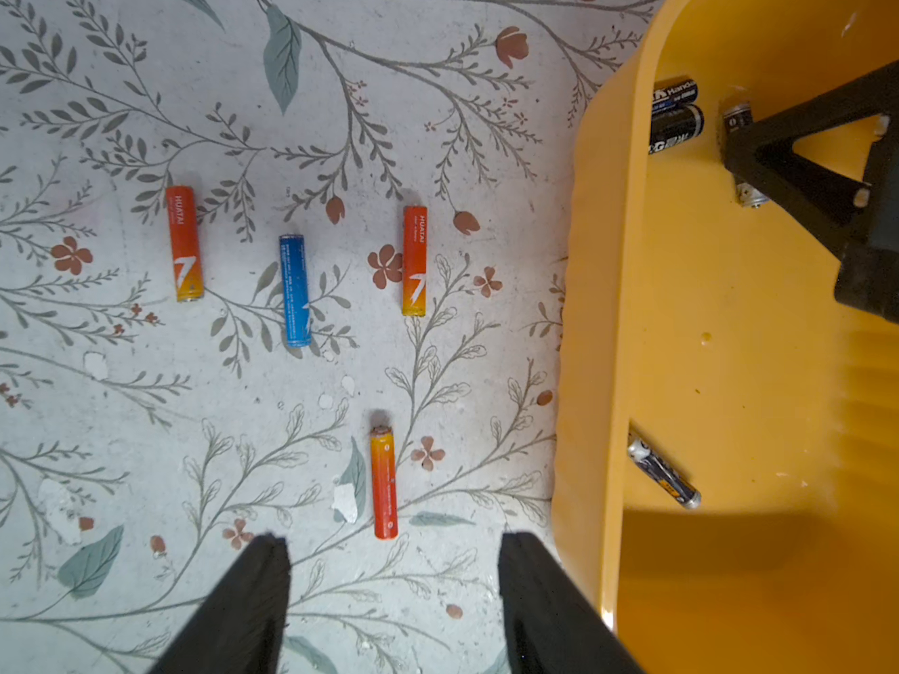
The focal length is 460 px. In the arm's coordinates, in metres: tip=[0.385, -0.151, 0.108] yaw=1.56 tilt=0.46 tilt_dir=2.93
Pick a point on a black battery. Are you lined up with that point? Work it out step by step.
Black battery: pixel (736, 118)
Going straight down, the gripper lands at: (384, 417)
Offset right in the image ≈ 0.157 m
Offset up in the image ≈ 0.124 m
Image right, in the arm's axes = (cos(yaw), sin(yaw)) = (cos(1.56), sin(1.56)) = (0.011, 1.000)
Image up, in the arm's axes = (-sin(yaw), cos(yaw)) = (-1.000, 0.011)
Move = offset right · image right + offset up · image up = 0.157 · (0.011, 1.000) + 0.124 · (-1.000, 0.011) = (-0.122, 0.158) m
Goal = tip + move = (0.385, -0.151) + (-0.122, 0.158) = (0.263, 0.007) m
Distance to move = √((-0.122)² + 0.158²) = 0.200 m
Lined up (within 0.02 m)? 0.200 ≥ 0.02, so no
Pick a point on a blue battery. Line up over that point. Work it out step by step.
Blue battery: pixel (296, 290)
Going straight down, the gripper lands at: (384, 417)
Offset right in the image ≈ -0.037 m
Offset up in the image ≈ 0.053 m
Image right, in the arm's axes = (cos(yaw), sin(yaw)) = (cos(1.56), sin(1.56)) = (0.011, 1.000)
Image up, in the arm's axes = (-sin(yaw), cos(yaw)) = (-1.000, 0.011)
Move = offset right · image right + offset up · image up = -0.037 · (0.011, 1.000) + 0.053 · (-1.000, 0.011) = (-0.053, -0.036) m
Goal = tip + move = (0.385, -0.151) + (-0.053, -0.036) = (0.332, -0.187) m
Distance to move = √((-0.053)² + (-0.036)²) = 0.064 m
Lined up before the move (within 0.02 m)? 0.064 ≥ 0.02, so no
